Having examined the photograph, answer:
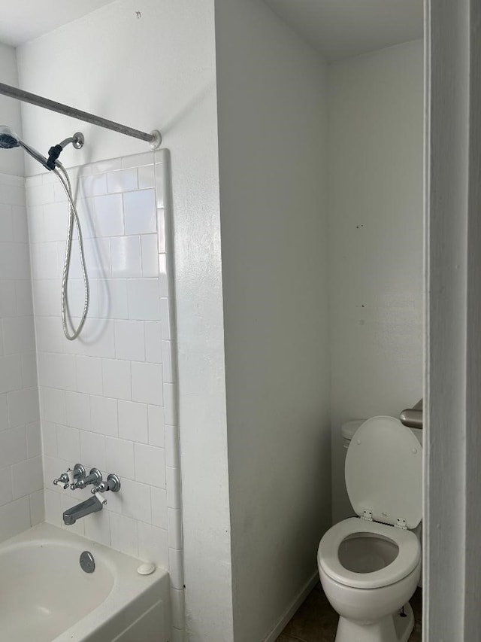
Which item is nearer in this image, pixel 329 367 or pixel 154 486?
pixel 154 486

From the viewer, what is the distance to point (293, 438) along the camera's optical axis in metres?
2.26

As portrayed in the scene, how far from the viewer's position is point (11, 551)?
215 centimetres

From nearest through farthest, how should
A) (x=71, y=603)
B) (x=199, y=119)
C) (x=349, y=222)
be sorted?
1. (x=199, y=119)
2. (x=71, y=603)
3. (x=349, y=222)

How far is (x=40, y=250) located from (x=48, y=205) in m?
0.20

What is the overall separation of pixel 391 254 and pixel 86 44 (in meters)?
1.59

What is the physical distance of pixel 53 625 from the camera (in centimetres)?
205

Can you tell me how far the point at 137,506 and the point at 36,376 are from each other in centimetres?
78

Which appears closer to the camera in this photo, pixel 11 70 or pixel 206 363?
pixel 206 363

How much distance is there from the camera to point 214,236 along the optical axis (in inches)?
69.0

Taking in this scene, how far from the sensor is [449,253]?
0.41 m

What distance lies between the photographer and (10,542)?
7.20 feet

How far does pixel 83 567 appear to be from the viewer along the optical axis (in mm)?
2100

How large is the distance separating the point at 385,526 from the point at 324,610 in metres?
0.51

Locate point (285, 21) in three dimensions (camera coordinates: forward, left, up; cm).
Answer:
(207, -18, 123)

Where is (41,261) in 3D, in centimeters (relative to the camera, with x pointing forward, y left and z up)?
(225, 89, 26)

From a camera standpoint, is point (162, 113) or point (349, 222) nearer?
point (162, 113)

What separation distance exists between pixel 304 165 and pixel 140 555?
1810mm

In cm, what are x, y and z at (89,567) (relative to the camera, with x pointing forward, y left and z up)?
(208, 63, -102)

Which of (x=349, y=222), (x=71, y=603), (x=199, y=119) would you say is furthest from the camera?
(x=349, y=222)

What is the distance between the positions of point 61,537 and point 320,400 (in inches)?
53.0

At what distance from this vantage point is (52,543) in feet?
7.18

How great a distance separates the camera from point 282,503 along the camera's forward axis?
7.14 feet
